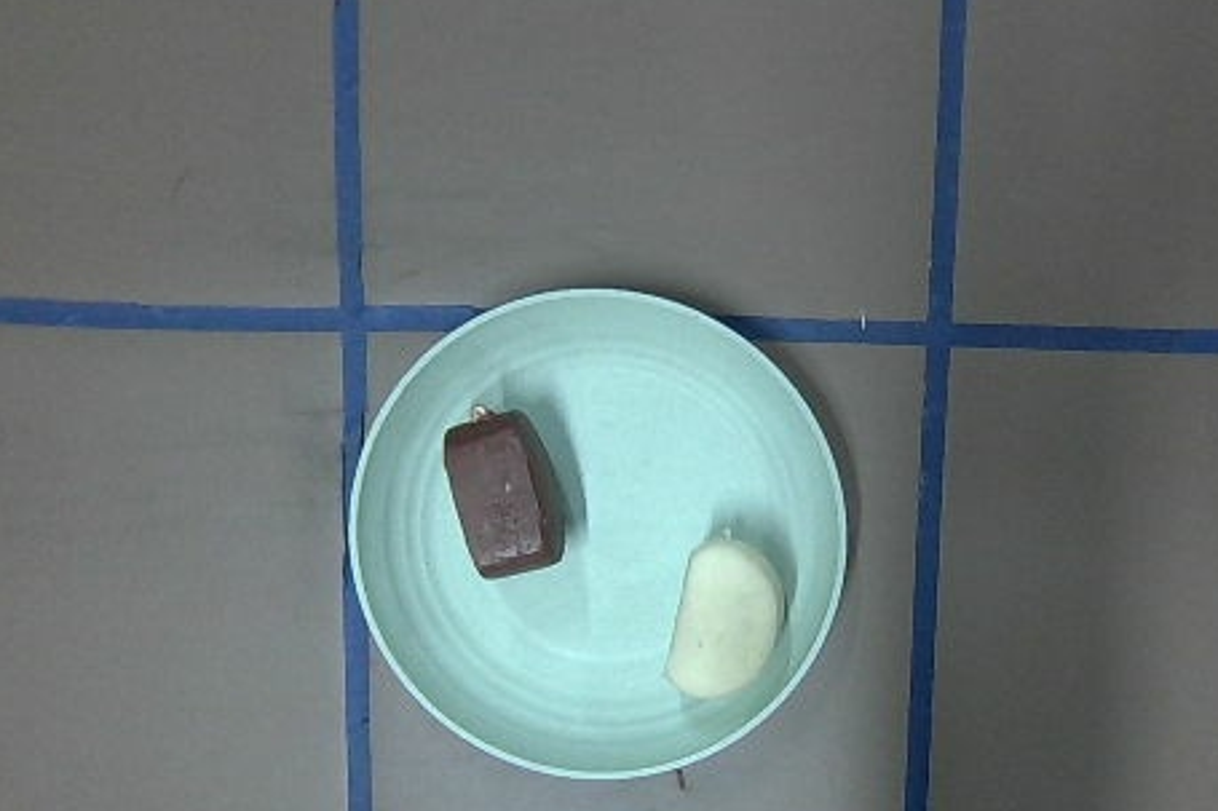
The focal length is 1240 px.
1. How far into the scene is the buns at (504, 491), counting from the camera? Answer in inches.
Close to 18.7 in.
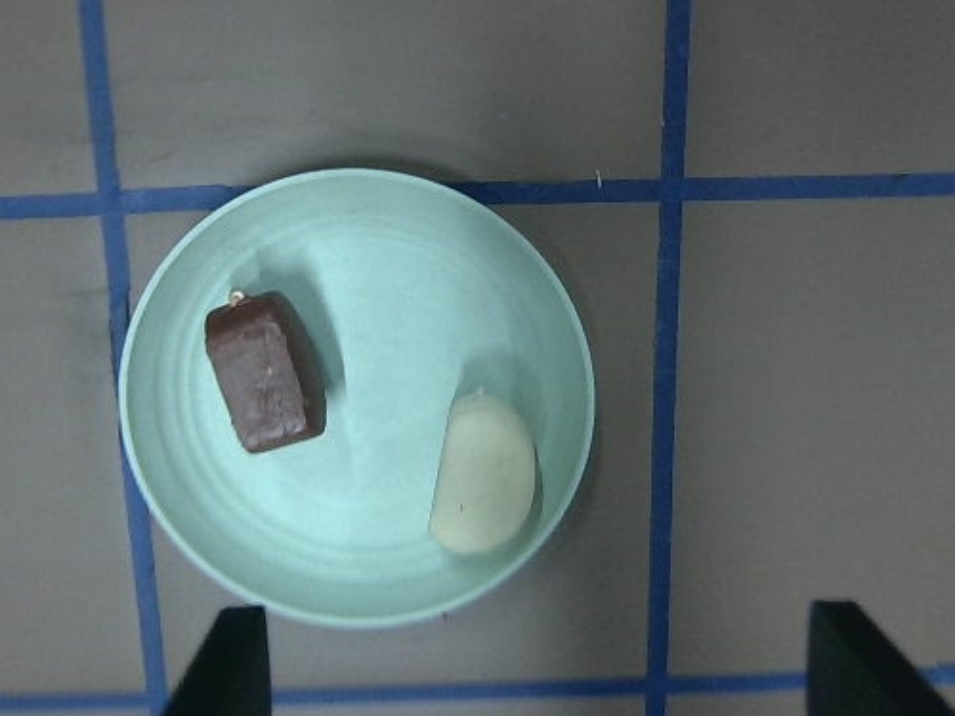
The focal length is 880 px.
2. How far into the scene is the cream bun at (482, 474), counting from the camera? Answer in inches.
Close to 14.3 in.
